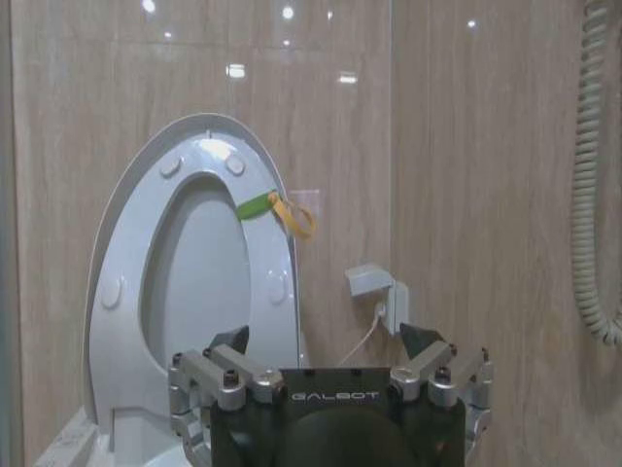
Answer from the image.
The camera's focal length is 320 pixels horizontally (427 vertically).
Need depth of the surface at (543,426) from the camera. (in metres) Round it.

0.40 m.

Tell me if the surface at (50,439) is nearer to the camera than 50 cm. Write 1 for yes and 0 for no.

0

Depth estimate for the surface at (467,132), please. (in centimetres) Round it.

56 cm.

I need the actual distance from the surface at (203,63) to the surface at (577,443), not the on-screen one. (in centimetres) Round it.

98 cm.

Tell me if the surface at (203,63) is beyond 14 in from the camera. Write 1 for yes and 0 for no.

1

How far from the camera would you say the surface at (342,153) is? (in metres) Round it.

0.95 m.

